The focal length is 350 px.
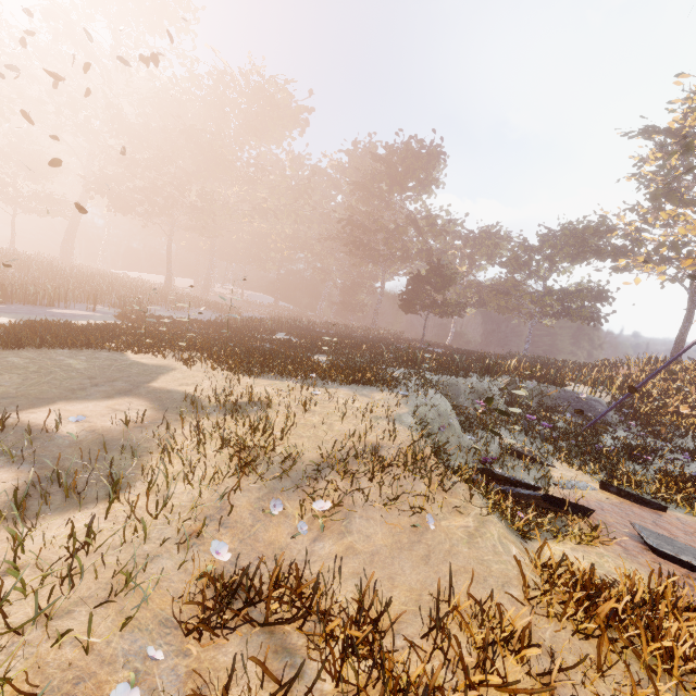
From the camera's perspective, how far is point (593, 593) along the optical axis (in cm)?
385

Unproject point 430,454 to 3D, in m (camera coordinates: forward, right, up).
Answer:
(6.62, 1.56, -2.02)

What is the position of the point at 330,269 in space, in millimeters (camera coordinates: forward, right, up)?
(69750, -3596, 15803)

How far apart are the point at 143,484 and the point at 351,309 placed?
55.1m

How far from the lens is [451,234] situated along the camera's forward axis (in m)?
50.8

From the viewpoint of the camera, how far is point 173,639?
3020 mm

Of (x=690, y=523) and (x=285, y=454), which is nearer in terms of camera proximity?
(x=285, y=454)

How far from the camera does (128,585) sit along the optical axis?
3201 mm

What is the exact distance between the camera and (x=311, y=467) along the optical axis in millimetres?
5660

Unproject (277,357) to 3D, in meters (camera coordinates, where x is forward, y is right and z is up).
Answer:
(12.02, -2.42, -0.32)

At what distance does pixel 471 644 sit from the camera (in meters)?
3.13

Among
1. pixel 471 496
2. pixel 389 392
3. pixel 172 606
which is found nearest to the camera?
pixel 172 606

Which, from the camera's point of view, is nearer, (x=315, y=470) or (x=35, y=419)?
(x=315, y=470)

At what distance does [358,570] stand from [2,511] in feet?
13.5

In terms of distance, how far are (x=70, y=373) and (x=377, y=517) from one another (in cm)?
791

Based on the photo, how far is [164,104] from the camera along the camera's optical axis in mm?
44000

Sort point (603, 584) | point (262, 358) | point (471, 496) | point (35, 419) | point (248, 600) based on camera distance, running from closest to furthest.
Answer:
point (248, 600)
point (603, 584)
point (471, 496)
point (35, 419)
point (262, 358)

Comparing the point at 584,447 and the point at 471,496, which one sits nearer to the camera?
the point at 471,496

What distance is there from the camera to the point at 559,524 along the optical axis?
20.7ft

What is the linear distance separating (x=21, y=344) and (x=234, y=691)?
10264mm

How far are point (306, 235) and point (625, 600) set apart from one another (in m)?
71.8

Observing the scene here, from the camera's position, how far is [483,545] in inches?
189

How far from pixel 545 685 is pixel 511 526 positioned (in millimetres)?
2686
